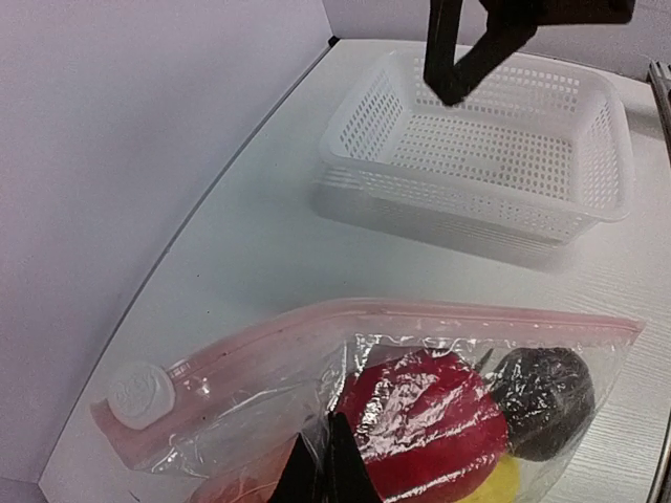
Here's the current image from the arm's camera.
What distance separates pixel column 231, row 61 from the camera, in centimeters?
Somewhere near 56.0 cm.

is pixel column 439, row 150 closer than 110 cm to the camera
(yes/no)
yes

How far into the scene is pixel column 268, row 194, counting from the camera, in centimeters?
Roughly 53.5 cm.

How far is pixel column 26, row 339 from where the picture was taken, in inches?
14.4 in or so.

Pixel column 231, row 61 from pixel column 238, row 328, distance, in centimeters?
Around 45.4 cm, point to point.

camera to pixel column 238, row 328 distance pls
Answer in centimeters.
Close to 42.4 cm.

